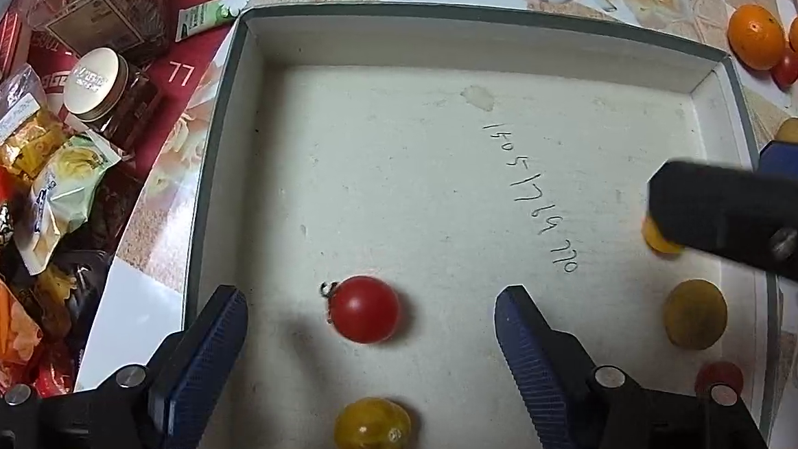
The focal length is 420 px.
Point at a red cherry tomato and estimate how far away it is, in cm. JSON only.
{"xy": [364, 307], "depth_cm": 12.3}
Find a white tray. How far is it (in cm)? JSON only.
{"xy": [360, 152], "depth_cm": 15.8}
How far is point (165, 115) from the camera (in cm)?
39.3
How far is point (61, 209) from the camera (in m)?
0.269
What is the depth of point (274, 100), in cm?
16.7
